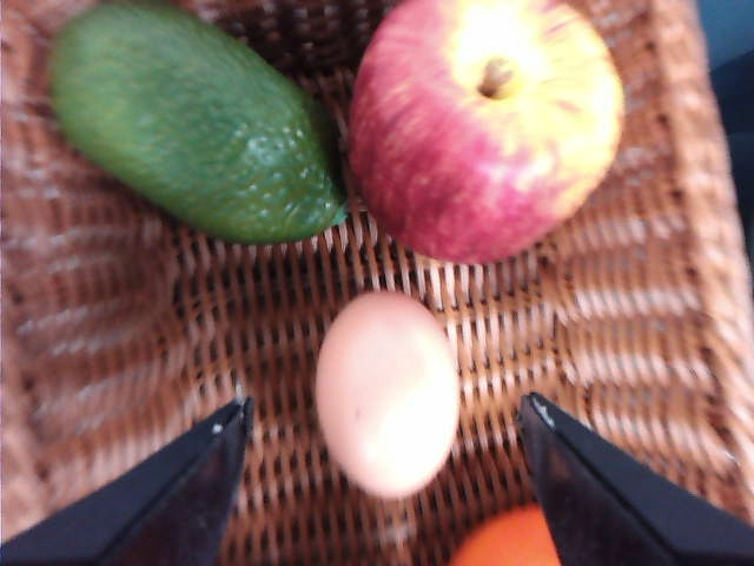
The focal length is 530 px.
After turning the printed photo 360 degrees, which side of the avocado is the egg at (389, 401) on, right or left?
right
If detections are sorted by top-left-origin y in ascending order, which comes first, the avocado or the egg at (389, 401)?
the avocado
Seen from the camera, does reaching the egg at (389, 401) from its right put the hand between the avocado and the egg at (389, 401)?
no
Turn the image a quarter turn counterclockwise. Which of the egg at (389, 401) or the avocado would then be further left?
the avocado
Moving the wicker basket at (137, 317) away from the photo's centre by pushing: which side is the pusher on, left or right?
right
